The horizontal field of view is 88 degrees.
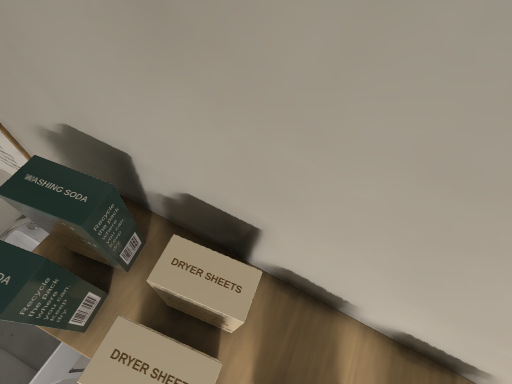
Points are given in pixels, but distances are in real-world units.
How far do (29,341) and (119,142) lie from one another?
1.564 m

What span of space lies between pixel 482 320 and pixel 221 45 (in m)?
0.386

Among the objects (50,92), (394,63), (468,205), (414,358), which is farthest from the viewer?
(414,358)

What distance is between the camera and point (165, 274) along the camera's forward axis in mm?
297

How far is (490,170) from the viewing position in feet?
0.538

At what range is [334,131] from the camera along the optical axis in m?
0.193

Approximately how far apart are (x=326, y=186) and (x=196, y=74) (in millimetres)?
146

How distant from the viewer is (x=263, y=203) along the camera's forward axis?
313 millimetres

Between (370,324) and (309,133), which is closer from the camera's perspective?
(309,133)

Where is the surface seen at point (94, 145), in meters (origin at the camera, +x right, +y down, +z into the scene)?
(-0.246, -0.071, 0.404)

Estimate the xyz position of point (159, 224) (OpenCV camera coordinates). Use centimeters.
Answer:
(-18.6, 6.3, 51.0)

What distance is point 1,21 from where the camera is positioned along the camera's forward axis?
0.270 metres

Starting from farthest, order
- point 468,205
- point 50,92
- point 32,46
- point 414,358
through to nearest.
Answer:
point 414,358, point 50,92, point 32,46, point 468,205

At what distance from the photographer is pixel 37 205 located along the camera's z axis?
294mm

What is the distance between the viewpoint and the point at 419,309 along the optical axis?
0.342 metres

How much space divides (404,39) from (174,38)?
0.495 feet

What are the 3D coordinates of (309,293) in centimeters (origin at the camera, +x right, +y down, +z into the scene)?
(9.7, 18.4, 48.1)

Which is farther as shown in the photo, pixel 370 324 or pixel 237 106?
pixel 370 324

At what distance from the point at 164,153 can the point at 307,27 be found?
0.764 feet

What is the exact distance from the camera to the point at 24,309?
264 millimetres

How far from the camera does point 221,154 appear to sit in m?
0.276

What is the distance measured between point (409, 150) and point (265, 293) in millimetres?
373

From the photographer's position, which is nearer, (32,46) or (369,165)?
(369,165)
